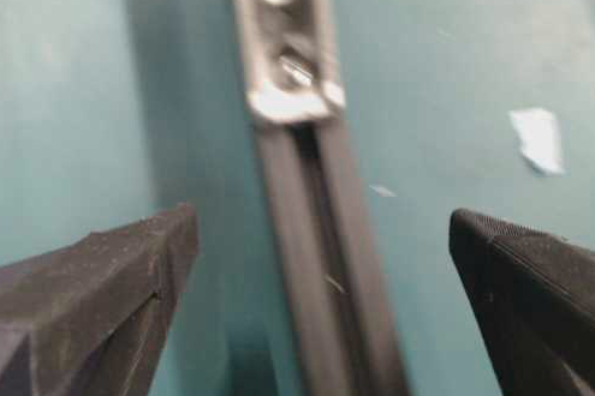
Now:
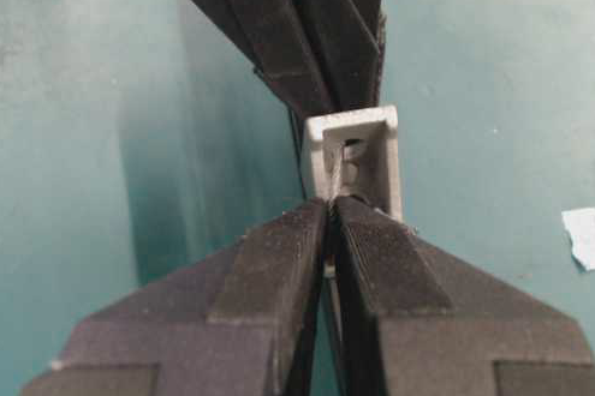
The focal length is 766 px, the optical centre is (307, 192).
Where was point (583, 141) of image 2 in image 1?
[534, 44]
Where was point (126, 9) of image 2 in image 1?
out of view
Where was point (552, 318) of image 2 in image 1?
on the gripper
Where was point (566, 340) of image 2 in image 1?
on the gripper
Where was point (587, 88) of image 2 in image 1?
out of view
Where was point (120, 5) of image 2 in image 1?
out of view
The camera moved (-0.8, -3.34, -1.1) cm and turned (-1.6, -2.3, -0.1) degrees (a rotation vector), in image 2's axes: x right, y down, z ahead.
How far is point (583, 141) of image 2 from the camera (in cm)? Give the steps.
Same point in image 1: (534, 44)
Lens distortion: small
With the camera's turn undone = (534, 44) rotated by (1.6, 2.3, 0.1) degrees = (570, 20)
Disparity in y = 20 - 141 = -121 px
Pixels from centre = 20 - 192 = -172 px
Depth = (focal length × move down - pixels from centre × move ahead) / disparity = (766 × (-3.34) - (-172) × (-1.1)) / (-121) = (-2558.44 - 189.2) / (-121) = -2747.64 / (-121) = 22.7 cm
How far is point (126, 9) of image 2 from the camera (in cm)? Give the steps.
Same point in image 1: out of view, so can't triangulate
Depth ≈ 23.9 cm
